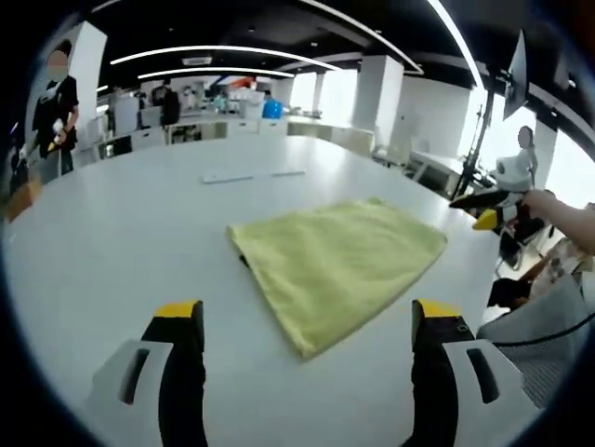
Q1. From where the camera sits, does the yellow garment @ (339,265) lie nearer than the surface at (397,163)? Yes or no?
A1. yes

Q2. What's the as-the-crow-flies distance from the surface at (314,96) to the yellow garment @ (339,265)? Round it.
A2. Roughly 6.5 metres.

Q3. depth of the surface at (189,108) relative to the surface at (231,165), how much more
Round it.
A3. 3.9 metres behind.

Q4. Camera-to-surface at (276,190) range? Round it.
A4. Close to 0.4 metres.

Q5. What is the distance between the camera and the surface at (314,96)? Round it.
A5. Close to 5.4 metres.

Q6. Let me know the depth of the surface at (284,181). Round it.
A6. Roughly 0.5 metres.

